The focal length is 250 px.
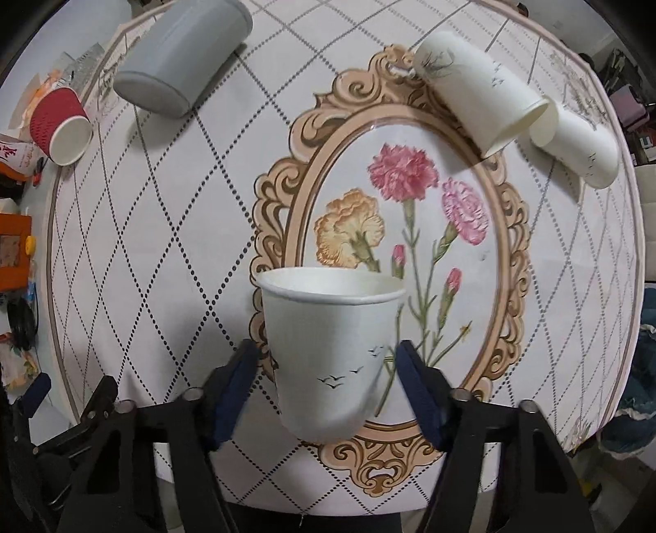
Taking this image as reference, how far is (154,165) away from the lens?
0.16 metres

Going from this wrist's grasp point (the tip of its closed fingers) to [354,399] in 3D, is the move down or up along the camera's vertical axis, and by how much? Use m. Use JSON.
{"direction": "down", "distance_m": 0.018}

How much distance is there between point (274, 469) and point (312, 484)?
0.04 meters

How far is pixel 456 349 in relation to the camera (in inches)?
6.39

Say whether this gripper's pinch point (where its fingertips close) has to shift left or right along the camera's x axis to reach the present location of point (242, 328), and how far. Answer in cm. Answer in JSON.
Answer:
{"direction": "left", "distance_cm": 5.9}

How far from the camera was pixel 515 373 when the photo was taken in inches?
6.38

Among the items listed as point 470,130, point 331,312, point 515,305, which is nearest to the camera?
point 331,312

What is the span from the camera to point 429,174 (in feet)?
0.51

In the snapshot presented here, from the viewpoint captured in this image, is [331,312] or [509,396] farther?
[509,396]

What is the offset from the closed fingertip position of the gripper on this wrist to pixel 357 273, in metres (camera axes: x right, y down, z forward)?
(0.019, -0.040, 0.027)

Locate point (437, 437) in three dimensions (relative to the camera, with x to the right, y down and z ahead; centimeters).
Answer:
(3.3, 4.6, 5.8)

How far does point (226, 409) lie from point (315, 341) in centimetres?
4.1

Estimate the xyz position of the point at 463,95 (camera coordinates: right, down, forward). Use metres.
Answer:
(0.089, -0.118, 0.113)

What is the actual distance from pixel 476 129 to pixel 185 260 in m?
0.22

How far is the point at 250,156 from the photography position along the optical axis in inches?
6.27

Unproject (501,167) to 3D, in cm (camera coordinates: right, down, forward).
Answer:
(14.1, -8.9, 15.3)

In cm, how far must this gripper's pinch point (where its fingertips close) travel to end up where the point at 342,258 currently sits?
6.0

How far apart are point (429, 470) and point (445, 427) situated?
186 millimetres

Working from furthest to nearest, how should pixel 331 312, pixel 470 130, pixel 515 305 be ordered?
pixel 515 305 → pixel 470 130 → pixel 331 312

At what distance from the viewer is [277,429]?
171 millimetres

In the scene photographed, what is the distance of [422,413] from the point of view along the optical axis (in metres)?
0.07

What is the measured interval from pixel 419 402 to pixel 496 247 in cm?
14.1

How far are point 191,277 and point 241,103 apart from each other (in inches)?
5.55

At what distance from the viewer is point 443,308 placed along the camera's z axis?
0.16 meters

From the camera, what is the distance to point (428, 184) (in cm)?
15.6

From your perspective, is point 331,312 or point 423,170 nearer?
point 331,312
